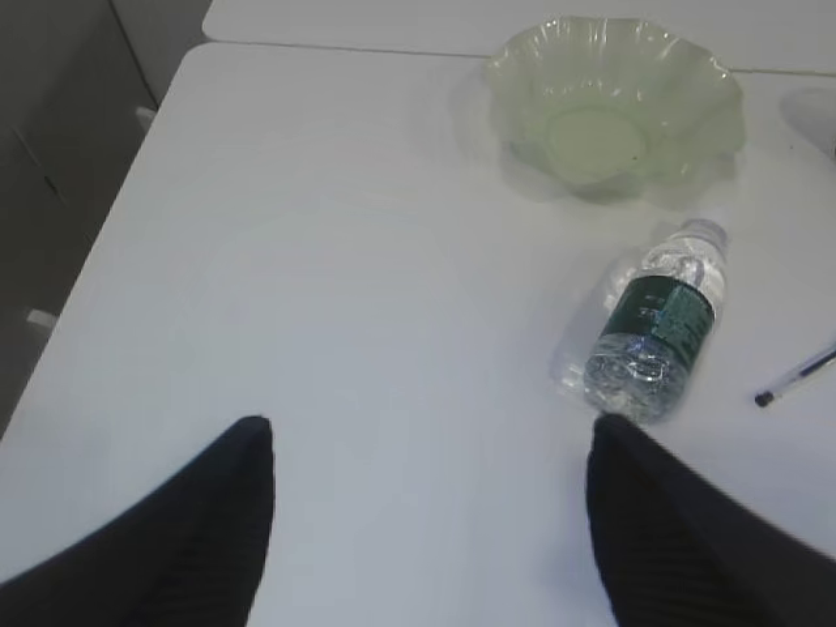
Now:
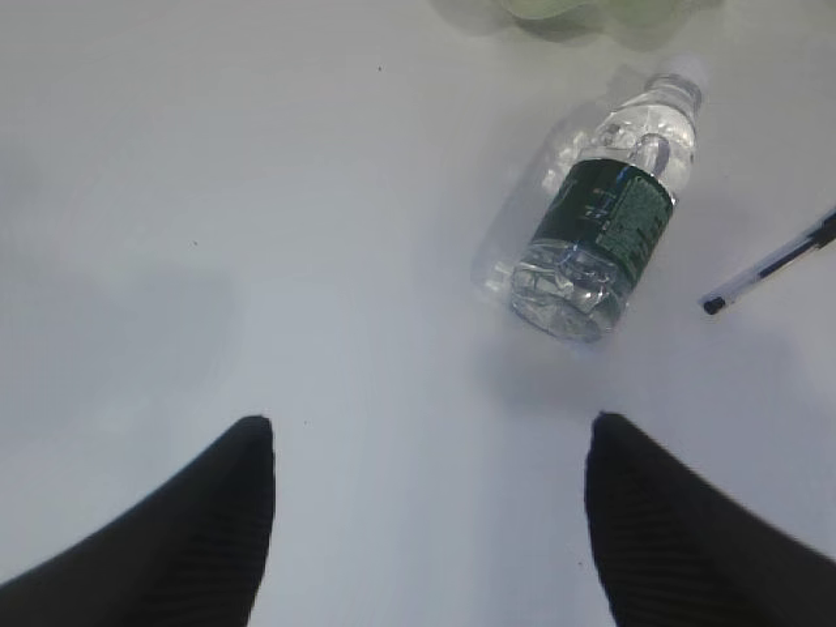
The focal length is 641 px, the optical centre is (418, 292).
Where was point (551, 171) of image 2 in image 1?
[610, 296]
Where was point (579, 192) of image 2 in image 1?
[634, 299]
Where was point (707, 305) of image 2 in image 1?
[758, 398]
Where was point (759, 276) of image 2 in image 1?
[801, 375]
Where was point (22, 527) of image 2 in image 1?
hidden
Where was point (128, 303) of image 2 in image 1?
[275, 393]
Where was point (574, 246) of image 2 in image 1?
[633, 336]
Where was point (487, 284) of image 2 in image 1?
[563, 381]
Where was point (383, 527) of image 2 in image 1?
[485, 584]
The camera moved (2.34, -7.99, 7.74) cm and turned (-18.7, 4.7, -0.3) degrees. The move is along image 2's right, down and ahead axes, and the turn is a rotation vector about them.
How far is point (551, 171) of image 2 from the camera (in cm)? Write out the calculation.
Same point in image 1: (610, 296)
Lens distortion: small
Without the rotation = (610, 296) rotated by (18.7, -4.7, 0.3) degrees = (563, 83)
Shift in y = 83 − 171 = -88 px
Pixels from centre = 83 − 292 = -209 px
Depth = (focal length × move down − pixels from centre × move ahead) / shift = (641 × (-7.99) − (-209) × 7.74) / (-88) = (-5121.59 − (-1617.66)) / (-88) = -3503.93 / (-88) = 39.8 cm
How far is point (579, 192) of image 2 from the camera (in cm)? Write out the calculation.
Same point in image 1: (634, 299)
Lens distortion: small
Without the rotation = (634, 299) rotated by (18.7, -4.7, 0.3) degrees = (586, 86)
Shift in y = 86 − 192 = -106 px
Pixels from centre = 86 − 292 = -206 px
Depth = (focal length × move down − pixels from centre × move ahead) / shift = (641 × (-7.99) − (-206) × 7.74) / (-106) = (-5121.59 − (-1594.44)) / (-106) = -3527.15 / (-106) = 33.3 cm
